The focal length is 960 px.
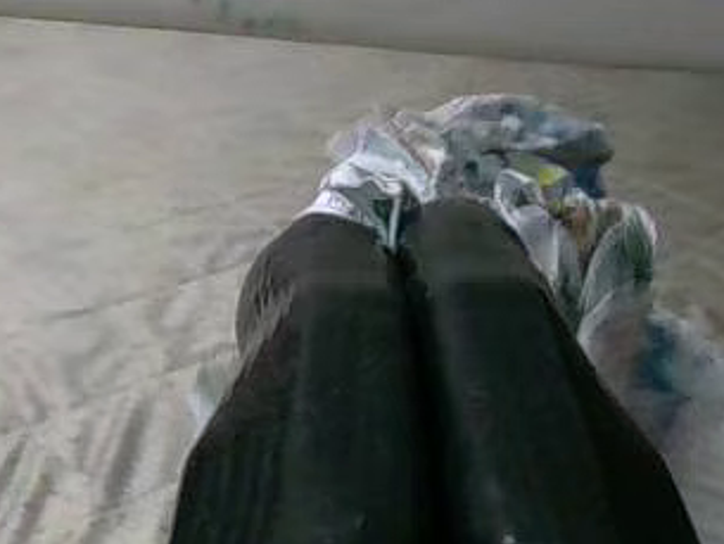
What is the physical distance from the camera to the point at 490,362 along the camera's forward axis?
0.228ft

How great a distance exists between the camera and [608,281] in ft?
0.395

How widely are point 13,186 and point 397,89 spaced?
1.522 ft

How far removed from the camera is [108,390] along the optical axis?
652mm

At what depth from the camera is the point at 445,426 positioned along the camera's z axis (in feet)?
0.222

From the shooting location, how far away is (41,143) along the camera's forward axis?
945 millimetres

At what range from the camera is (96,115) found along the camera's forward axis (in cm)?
101.1

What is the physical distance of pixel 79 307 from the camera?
2.389ft

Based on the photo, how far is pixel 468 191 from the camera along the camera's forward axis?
0.378ft

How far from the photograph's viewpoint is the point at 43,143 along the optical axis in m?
0.945

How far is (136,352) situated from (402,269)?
62.5 centimetres

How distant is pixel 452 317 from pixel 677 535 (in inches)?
0.83

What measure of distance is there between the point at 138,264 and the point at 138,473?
0.765ft

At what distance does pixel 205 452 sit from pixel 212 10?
49.52 inches

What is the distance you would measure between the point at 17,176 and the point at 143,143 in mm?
132

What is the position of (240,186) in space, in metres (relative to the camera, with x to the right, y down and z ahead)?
(-0.114, -0.081, 0.899)

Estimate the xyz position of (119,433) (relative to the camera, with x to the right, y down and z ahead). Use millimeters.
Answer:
(-155, 103, 621)

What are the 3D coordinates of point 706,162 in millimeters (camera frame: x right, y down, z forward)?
(355, -114, 1007)
